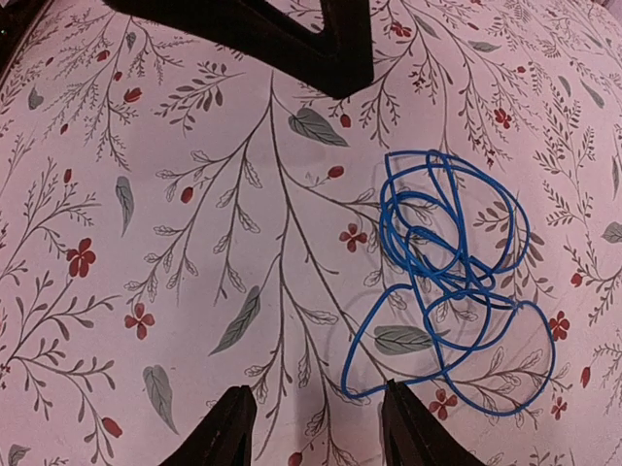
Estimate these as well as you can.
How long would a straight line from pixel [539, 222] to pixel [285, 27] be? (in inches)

Approximately 6.4in.

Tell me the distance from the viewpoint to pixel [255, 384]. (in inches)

Approximately 5.0in.

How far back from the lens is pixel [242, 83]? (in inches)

Approximately 6.7in.

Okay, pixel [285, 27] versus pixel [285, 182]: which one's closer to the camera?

Pixel [285, 27].

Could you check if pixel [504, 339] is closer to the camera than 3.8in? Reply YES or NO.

NO.

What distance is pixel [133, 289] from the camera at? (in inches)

Approximately 5.3in.

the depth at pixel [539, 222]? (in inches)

Approximately 6.1in.

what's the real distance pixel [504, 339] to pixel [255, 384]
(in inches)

Approximately 4.6in.

